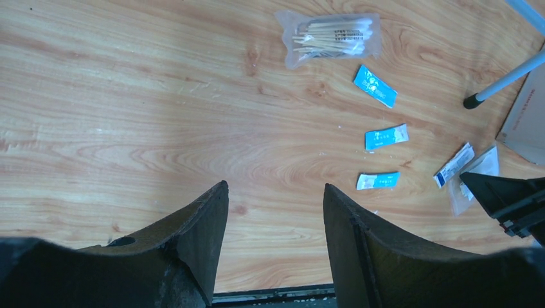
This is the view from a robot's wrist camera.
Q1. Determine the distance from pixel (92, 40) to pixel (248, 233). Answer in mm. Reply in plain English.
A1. The segment joining pixel (92, 40) and pixel (248, 233) has a length of 256mm.

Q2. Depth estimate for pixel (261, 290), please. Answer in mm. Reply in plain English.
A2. Looking through the camera, pixel (261, 290) is about 377mm away.

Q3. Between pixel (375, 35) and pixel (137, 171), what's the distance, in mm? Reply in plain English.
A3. The estimated distance from pixel (137, 171) to pixel (375, 35) is 300mm.

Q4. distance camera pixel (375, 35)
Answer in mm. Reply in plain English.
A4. The distance between the lens and pixel (375, 35) is 319mm.

